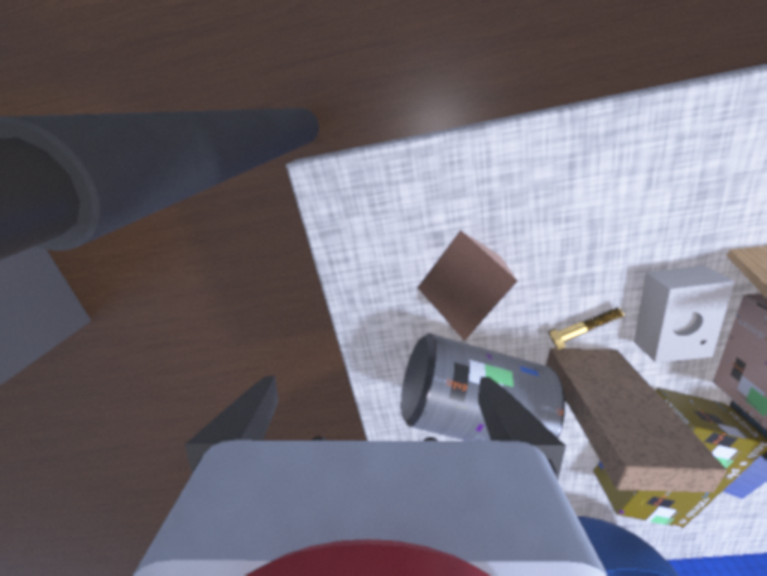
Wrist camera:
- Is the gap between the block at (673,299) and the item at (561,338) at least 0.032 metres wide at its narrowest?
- no
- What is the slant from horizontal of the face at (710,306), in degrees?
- approx. 0°
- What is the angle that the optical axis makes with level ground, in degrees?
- approx. 64°
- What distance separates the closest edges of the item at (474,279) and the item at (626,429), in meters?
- approx. 0.091 metres
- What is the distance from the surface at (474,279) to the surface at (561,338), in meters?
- approx. 0.097 metres
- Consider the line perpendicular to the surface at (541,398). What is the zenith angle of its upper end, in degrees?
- approx. 52°
